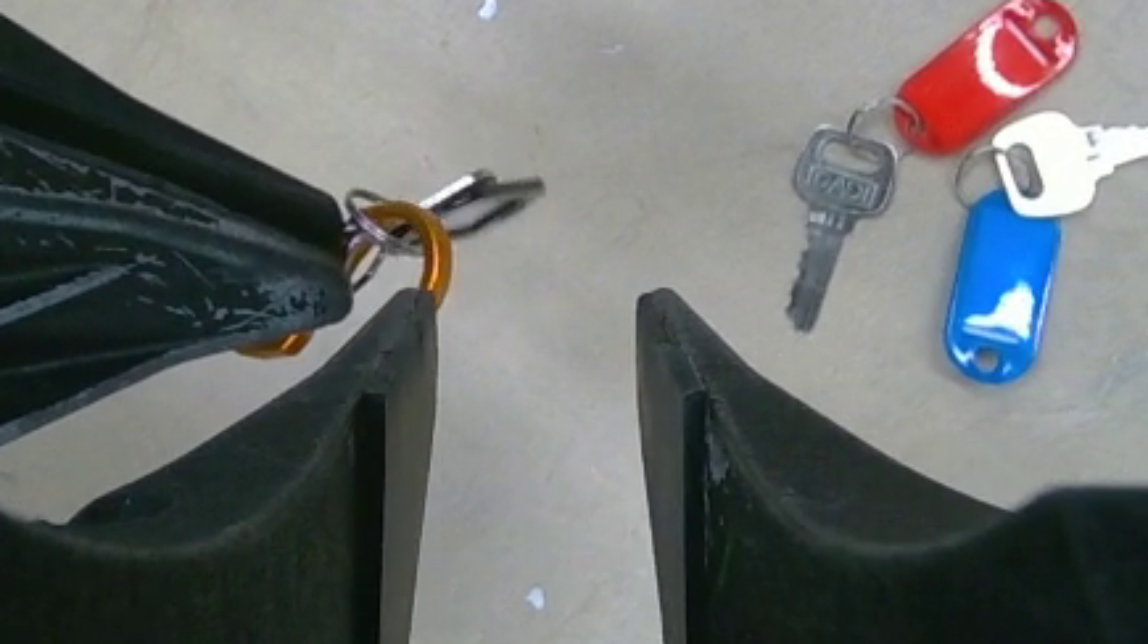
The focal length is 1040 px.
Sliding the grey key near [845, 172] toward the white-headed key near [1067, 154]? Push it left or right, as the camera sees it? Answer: right
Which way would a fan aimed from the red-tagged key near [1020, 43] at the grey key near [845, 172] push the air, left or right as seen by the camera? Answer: left
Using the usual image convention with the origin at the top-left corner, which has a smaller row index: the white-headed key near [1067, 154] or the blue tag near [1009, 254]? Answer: the white-headed key
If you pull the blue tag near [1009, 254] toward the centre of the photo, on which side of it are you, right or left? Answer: left
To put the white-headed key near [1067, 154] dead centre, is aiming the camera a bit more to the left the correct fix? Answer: no
